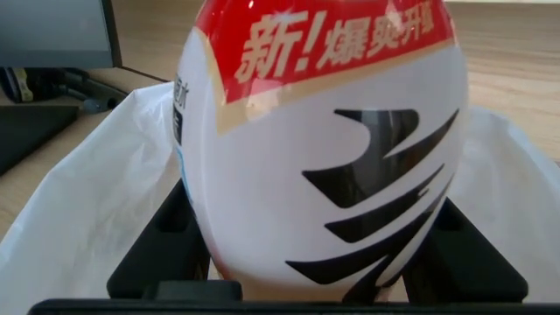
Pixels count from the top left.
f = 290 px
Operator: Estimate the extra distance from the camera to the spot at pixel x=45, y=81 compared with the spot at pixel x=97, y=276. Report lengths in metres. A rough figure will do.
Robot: 0.32 m
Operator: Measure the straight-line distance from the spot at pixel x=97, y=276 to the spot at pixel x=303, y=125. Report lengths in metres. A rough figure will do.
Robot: 0.11 m
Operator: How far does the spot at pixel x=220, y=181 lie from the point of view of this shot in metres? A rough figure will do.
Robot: 0.06 m
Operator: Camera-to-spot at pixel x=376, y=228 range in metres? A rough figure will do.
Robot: 0.06 m
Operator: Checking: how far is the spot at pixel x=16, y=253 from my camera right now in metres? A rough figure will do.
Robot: 0.09 m
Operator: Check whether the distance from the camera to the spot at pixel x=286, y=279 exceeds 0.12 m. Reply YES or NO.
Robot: NO
